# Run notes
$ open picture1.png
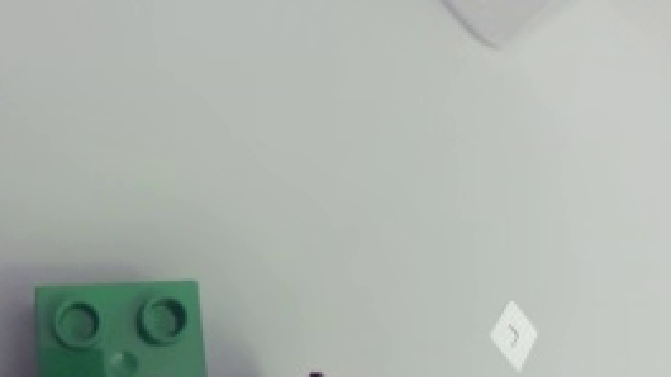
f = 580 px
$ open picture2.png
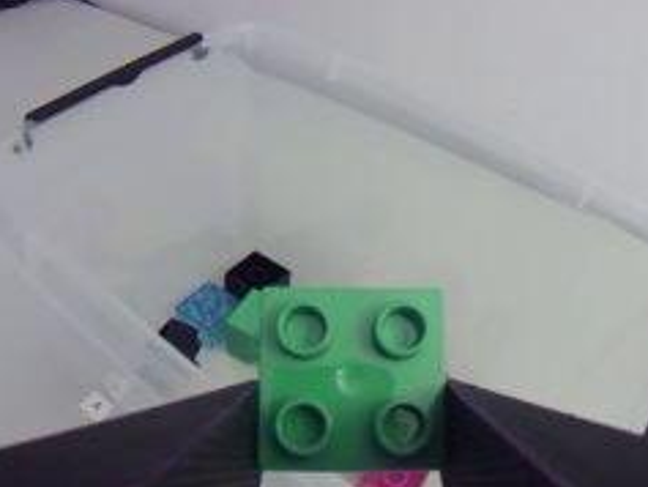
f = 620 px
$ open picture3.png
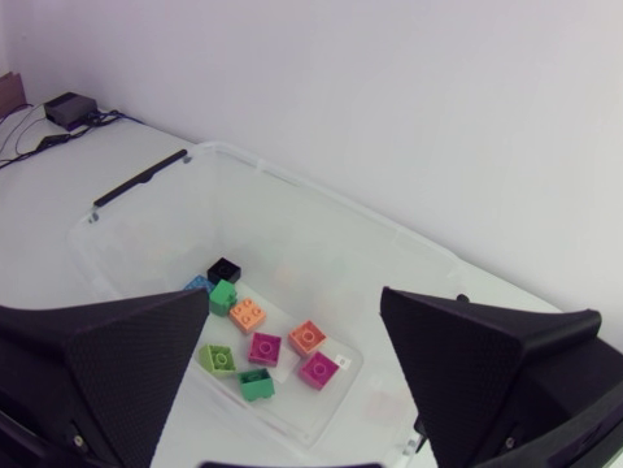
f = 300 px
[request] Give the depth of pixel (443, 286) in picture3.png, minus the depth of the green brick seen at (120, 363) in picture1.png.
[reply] 5.1 inches
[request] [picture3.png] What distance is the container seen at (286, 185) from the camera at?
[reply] roughly 10.6 inches
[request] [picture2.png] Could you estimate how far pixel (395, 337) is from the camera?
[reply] roughly 4.1 inches
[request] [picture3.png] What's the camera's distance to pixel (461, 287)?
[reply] roughly 7.8 inches
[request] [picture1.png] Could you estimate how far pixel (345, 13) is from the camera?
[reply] roughly 7.1 inches
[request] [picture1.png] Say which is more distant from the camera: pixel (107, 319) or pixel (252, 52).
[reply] pixel (252, 52)
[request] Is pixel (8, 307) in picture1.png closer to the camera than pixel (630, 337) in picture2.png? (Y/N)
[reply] Y
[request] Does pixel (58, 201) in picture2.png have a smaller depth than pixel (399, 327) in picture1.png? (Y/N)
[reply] N
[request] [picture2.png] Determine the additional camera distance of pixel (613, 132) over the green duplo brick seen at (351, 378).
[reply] roughly 14.6 inches
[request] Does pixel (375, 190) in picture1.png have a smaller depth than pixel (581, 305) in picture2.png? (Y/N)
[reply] Y
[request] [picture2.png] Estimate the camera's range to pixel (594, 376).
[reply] roughly 11.5 inches
